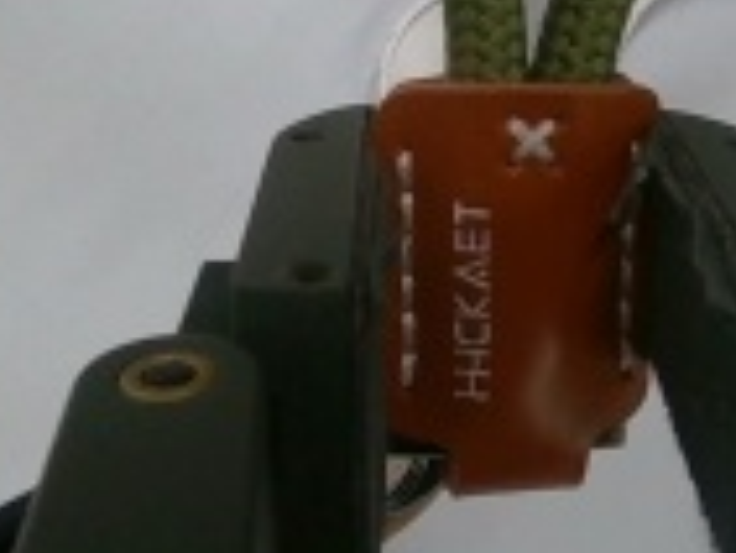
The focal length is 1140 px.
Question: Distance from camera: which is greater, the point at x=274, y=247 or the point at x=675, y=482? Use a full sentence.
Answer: Between the point at x=675, y=482 and the point at x=274, y=247, the one that lies farther from the camera is the point at x=675, y=482.

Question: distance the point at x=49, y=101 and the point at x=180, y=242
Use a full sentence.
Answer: The distance separating the point at x=49, y=101 and the point at x=180, y=242 is roughly 46 mm.

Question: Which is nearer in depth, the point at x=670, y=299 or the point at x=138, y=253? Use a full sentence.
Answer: Depth-wise, of the point at x=670, y=299 and the point at x=138, y=253, the nearer is the point at x=670, y=299.

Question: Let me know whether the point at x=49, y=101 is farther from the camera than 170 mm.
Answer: yep

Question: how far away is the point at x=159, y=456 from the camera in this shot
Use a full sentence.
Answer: The point at x=159, y=456 is at a depth of 69 mm.

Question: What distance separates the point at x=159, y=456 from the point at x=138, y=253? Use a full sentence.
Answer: The direct distance between the point at x=159, y=456 and the point at x=138, y=253 works out to 209 mm.

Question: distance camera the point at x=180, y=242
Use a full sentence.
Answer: The point at x=180, y=242 is at a depth of 275 mm.

